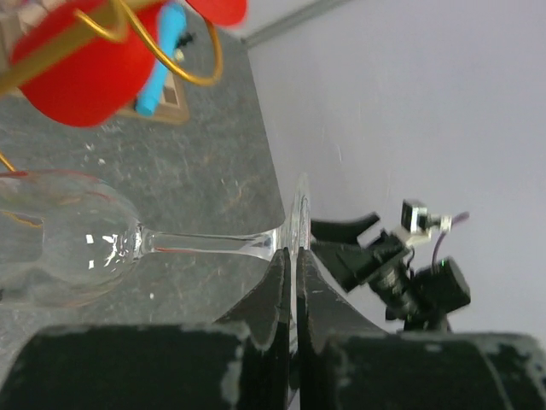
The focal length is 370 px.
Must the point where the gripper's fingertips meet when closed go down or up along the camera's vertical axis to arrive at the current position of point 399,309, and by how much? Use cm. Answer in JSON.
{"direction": "down", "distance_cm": 13.7}

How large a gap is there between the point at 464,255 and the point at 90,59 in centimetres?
81.9

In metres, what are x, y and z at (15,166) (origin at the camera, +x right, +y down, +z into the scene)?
(-0.289, -0.044, 0.435)

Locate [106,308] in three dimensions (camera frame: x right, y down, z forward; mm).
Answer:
(-211, 132, 484)

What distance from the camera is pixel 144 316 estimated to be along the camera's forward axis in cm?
53.1

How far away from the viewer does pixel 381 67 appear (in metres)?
0.865

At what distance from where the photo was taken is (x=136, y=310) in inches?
20.57

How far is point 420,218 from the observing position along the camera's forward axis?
0.513 metres

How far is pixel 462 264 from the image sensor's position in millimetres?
817

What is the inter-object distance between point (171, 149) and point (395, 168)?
51.6cm

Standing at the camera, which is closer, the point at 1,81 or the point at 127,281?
the point at 1,81

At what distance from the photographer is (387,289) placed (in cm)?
52.6

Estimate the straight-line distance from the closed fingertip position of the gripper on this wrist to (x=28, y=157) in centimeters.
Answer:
42.6

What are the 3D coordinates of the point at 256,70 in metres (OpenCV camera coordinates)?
(-0.044, -0.370, 1.022)

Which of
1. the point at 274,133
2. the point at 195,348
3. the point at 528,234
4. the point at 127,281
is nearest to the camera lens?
the point at 195,348

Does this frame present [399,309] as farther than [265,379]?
Yes

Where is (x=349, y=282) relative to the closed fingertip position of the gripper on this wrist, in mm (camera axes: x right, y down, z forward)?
(93, 84, 336)

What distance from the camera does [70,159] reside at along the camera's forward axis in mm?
493

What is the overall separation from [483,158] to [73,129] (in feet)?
2.543

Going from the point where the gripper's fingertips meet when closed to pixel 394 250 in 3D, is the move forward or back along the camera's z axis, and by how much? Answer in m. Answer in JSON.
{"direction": "forward", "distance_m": 0.337}

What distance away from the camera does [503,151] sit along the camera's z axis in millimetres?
759

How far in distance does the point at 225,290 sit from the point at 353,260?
296 mm

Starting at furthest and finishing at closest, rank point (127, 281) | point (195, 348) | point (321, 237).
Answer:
point (321, 237) → point (127, 281) → point (195, 348)

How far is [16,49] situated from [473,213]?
2.722 ft

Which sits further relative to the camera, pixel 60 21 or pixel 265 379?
pixel 60 21

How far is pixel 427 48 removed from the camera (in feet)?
2.672

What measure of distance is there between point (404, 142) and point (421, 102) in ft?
0.319
